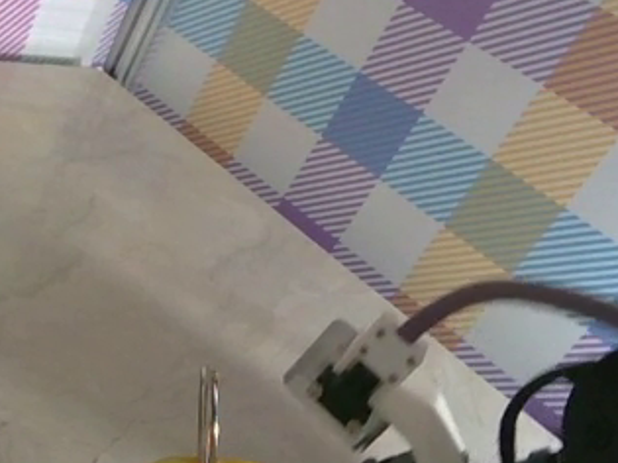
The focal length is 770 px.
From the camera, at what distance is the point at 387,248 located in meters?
0.898

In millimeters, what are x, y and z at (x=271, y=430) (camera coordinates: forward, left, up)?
(527, 26, -135)

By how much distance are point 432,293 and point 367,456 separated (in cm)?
34.2

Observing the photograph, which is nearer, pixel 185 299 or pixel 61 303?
pixel 61 303

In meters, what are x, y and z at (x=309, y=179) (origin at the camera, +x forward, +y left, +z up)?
(0.933, 0.002, 0.063)

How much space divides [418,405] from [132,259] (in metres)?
0.378

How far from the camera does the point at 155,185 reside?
750mm

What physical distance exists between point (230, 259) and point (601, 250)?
0.368 metres

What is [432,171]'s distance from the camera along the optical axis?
86.5 cm

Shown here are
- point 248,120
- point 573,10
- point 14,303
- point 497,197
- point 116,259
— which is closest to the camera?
point 14,303

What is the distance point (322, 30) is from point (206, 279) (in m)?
0.387

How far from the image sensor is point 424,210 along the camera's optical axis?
2.865 feet

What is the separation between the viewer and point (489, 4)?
2.685 ft

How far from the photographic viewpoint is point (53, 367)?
0.458 m

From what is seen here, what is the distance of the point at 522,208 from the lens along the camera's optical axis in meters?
0.829

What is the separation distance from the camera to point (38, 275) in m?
0.525

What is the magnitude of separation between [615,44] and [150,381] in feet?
1.815

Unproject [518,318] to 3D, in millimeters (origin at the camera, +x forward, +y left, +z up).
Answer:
(841, -215, -90)

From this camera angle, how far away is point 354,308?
2.481 ft

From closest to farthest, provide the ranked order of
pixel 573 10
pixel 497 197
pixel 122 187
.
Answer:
pixel 122 187 → pixel 573 10 → pixel 497 197

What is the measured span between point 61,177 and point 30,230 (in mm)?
106

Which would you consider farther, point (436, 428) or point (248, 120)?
point (248, 120)

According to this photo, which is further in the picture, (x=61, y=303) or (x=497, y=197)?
(x=497, y=197)
